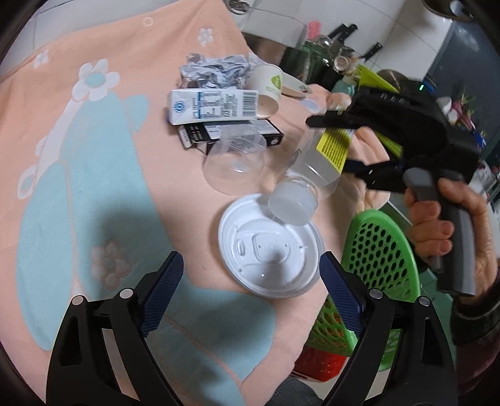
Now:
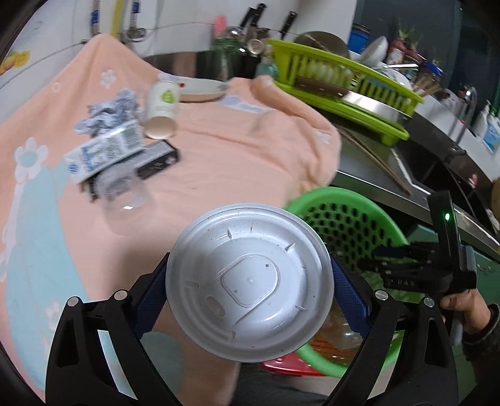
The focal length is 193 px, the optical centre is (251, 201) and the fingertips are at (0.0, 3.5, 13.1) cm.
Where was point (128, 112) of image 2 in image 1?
[240, 79]
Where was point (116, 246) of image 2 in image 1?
[215, 203]
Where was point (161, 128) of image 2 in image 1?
[262, 106]
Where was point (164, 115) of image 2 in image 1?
[272, 97]
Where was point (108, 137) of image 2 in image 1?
[227, 94]
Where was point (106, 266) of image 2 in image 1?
[198, 219]
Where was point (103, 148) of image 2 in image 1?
[219, 102]
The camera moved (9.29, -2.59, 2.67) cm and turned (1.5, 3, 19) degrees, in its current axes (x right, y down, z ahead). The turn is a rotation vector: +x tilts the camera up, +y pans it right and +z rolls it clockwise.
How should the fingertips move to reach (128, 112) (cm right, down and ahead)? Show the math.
In image 1: (240, 79)
Lens distortion: too large to triangulate
Depth ~ 21.3 cm
Right of the camera ~ -17.6 cm
Down from the camera ~ -12.8 cm
From the fingertips = (right, down, depth) - fingertips = (-17.6, -12.8, 21.3) - (0.0, 3.5, 13.1) = (-17.6, -16.3, 8.2) cm
If I closed now, would that point be between the fingertips? no
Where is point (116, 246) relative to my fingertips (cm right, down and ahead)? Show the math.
In image 1: (215, 203)
Lens distortion: too large to triangulate
Depth ~ 15.1 cm
Right of the camera ~ -13.2 cm
Down from the camera ~ 4.4 cm
From the fingertips = (right, down, depth) - fingertips = (-13.2, 4.4, 15.1) - (0.0, 3.5, 13.1) = (-13.2, 0.9, 2.0) cm
If I closed now, would that point be between the fingertips? no
